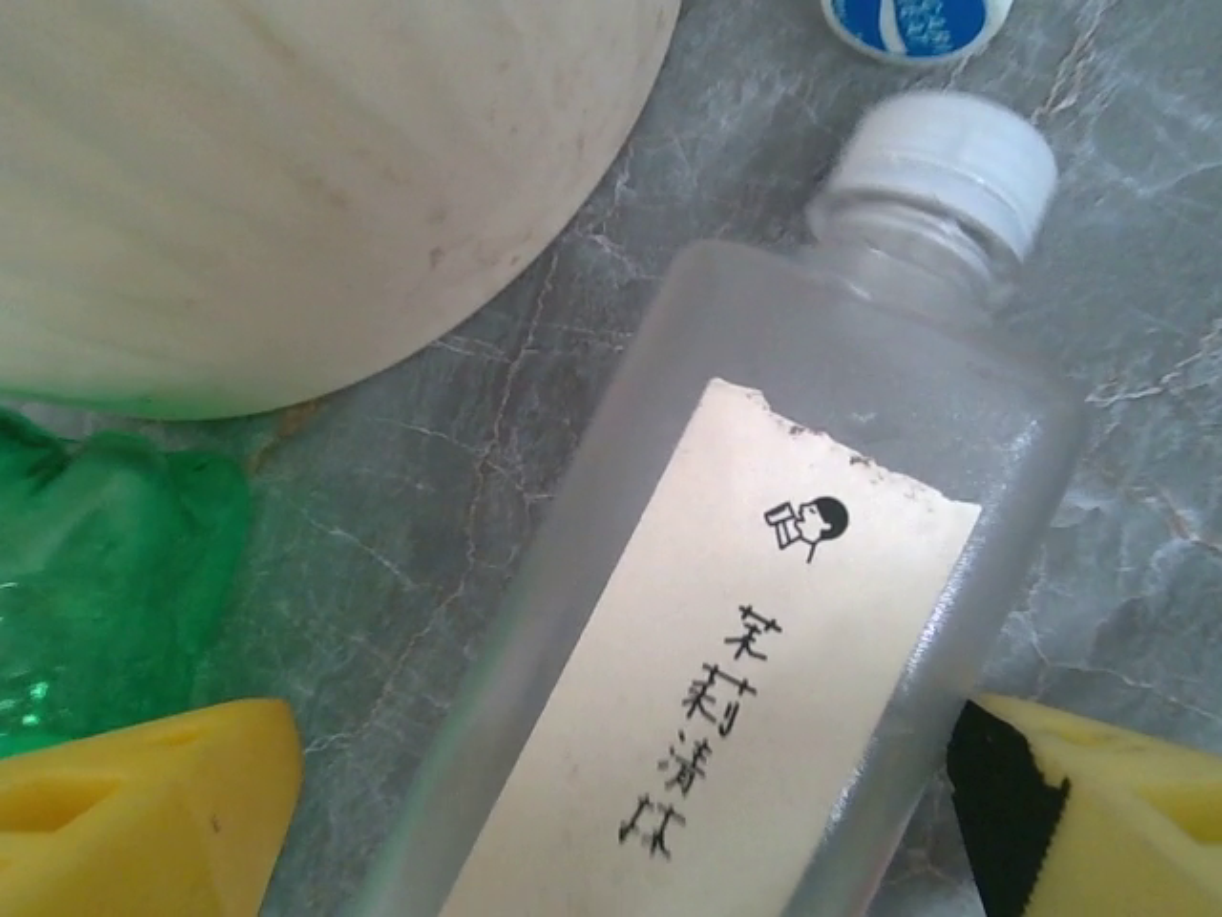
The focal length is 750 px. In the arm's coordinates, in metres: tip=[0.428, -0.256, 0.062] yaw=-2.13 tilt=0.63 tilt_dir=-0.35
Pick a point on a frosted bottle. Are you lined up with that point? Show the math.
Frosted bottle: pixel (764, 631)
Where the gripper would land if lowered straight down: (611, 738)
Error right in the picture ≈ 0.018 m
Error up in the picture ≈ 0.014 m
Picture right, in the arm's axes = (cos(yaw), sin(yaw)) = (cos(-2.13), sin(-2.13)) = (-0.531, -0.848)
Picture up, in the arm's axes = (-sin(yaw), cos(yaw)) = (0.848, -0.531)
Move = error right × picture right + error up × picture up = 0.018 × (-0.531, -0.848) + 0.014 × (0.848, -0.531) = (0.002, -0.023) m
Target = tip + move = (0.428, -0.256) + (0.002, -0.023) = (0.430, -0.279) m
Length of the move = √(0.002² + (-0.023)²) = 0.023 m
Lined up (within 0.02 m)? 0.023 ≥ 0.02, so no
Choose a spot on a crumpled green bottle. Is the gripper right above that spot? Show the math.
Crumpled green bottle: pixel (96, 554)
Where the gripper would land if lowered straight down: (611, 738)
Error right in the picture ≈ -0.096 m
Error up in the picture ≈ 0.026 m
Picture right, in the arm's axes = (cos(yaw), sin(yaw)) = (cos(-2.13), sin(-2.13)) = (-0.531, -0.848)
Picture up, in the arm's axes = (-sin(yaw), cos(yaw)) = (0.848, -0.531)
Move = error right × picture right + error up × picture up = -0.096 × (-0.531, -0.848) + 0.026 × (0.848, -0.531) = (0.073, 0.068) m
Target = tip + move = (0.428, -0.256) + (0.073, 0.068) = (0.501, -0.188) m
Length of the move = √(0.073² + 0.068²) = 0.100 m
Lined up (within 0.02 m)? 0.100 ≥ 0.02, so no
